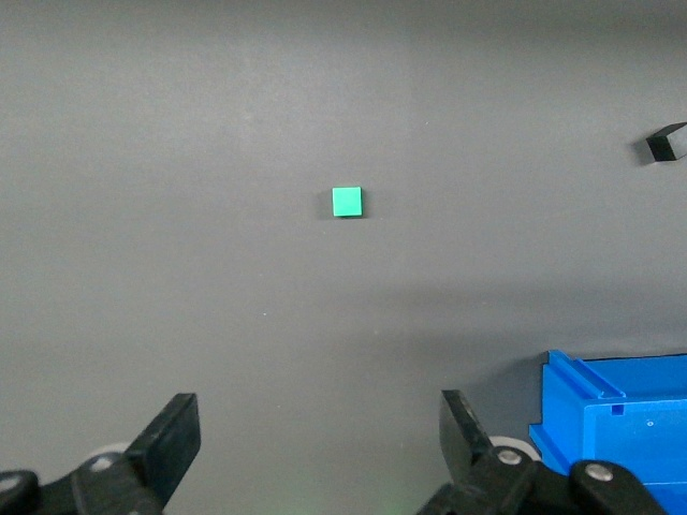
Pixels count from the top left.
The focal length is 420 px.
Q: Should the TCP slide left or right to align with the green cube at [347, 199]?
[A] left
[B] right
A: [B]
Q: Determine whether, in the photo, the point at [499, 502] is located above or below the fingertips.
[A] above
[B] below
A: [B]
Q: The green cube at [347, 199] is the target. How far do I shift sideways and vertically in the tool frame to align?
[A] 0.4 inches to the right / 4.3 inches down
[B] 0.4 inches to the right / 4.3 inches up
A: [B]
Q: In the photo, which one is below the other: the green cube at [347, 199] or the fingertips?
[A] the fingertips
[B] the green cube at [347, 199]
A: [A]
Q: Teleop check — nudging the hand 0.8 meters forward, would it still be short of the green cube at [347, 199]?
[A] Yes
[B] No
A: [B]
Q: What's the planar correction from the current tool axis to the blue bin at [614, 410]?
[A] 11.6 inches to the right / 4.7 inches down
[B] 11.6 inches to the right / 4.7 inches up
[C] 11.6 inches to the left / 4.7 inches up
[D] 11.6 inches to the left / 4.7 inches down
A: [A]
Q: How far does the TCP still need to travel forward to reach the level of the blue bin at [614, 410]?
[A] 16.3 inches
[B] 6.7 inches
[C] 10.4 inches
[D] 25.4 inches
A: [C]
